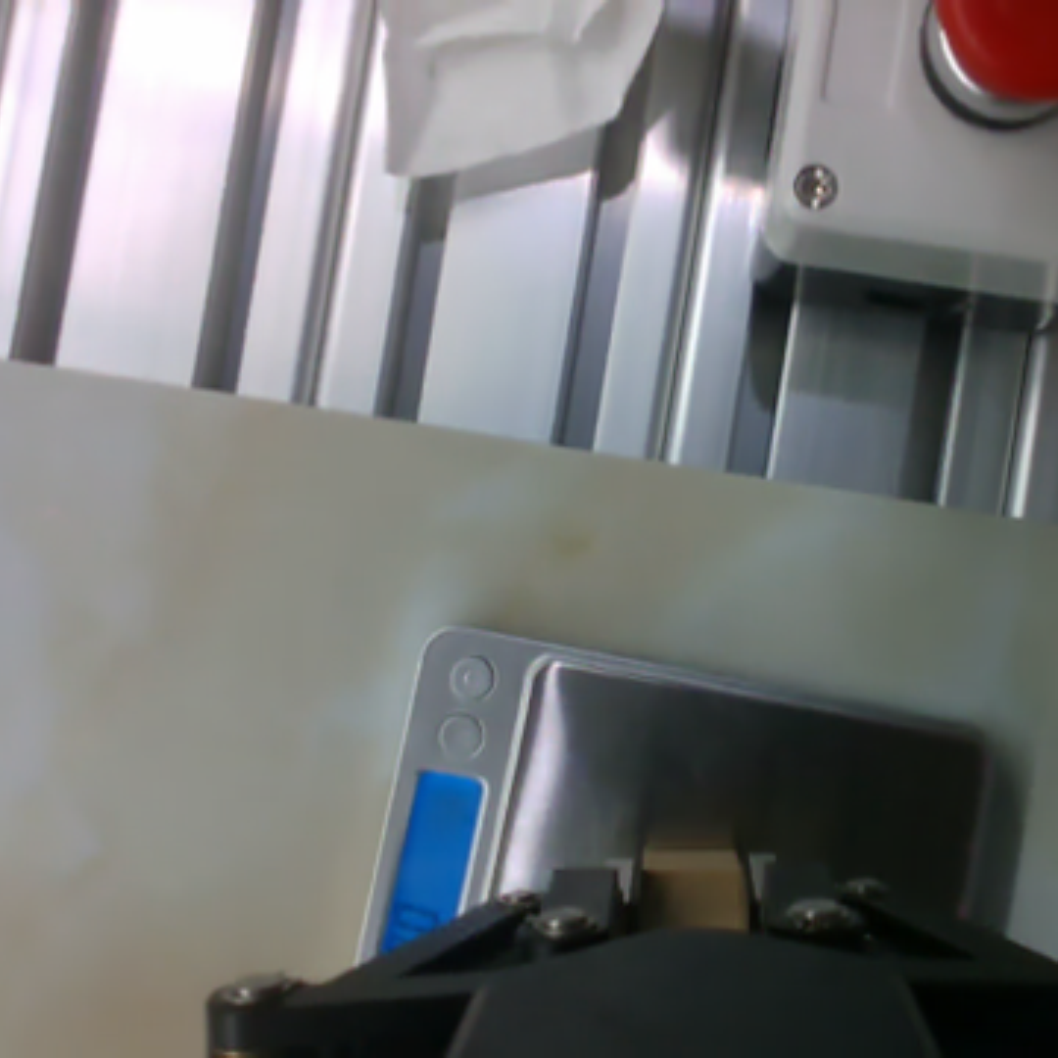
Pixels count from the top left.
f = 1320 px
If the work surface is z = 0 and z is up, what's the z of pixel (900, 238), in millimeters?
Measured up from the work surface, pixel (900, 238) is at 65 mm.
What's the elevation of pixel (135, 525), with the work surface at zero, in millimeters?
Measured up from the work surface, pixel (135, 525) is at 0 mm.
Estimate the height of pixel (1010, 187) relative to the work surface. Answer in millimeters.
Measured up from the work surface, pixel (1010, 187) is at 69 mm.
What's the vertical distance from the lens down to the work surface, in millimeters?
The lens's height over the work surface is 294 mm.
